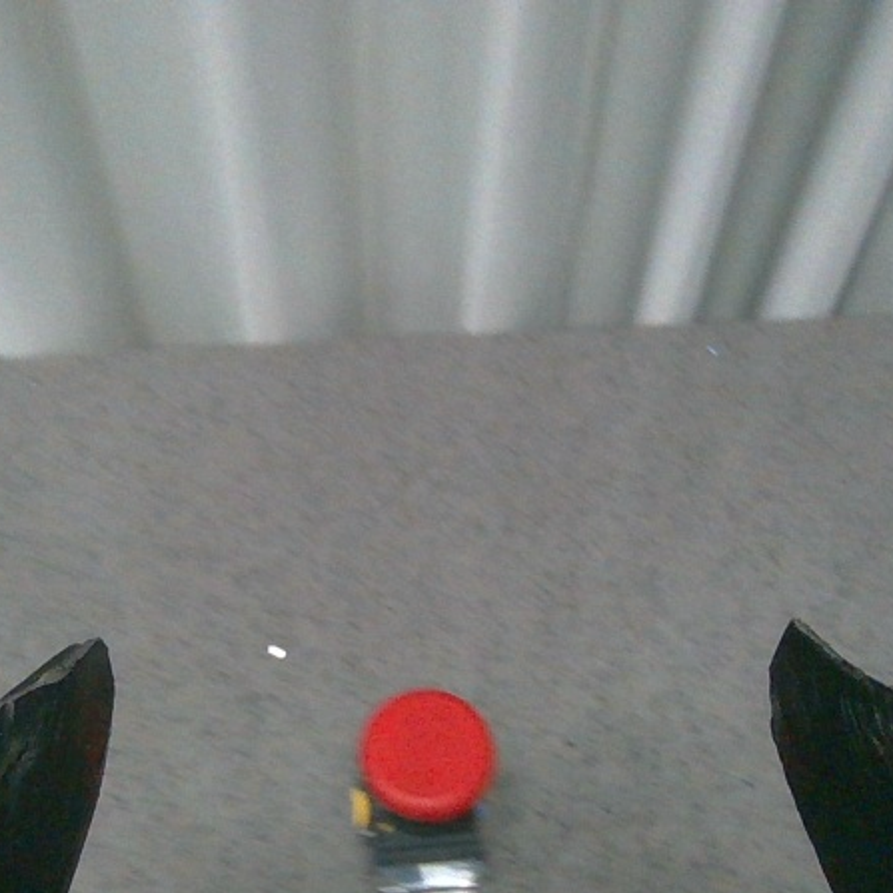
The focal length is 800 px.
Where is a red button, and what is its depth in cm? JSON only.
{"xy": [428, 754], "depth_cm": 22.1}
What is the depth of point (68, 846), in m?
0.09
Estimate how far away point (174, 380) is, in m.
0.49
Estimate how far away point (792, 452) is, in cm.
42.7
